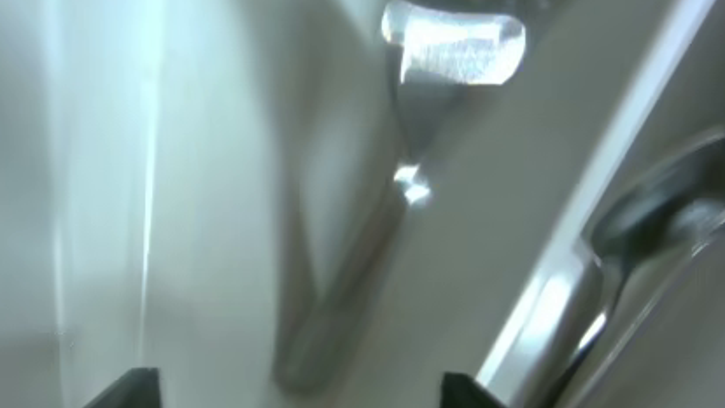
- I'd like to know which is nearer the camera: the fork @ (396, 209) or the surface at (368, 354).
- The fork @ (396, 209)
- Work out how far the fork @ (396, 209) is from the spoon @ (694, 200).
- 3.1 inches
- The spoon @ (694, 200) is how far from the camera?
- 6.5 inches
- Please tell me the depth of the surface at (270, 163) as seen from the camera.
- 5.9 inches
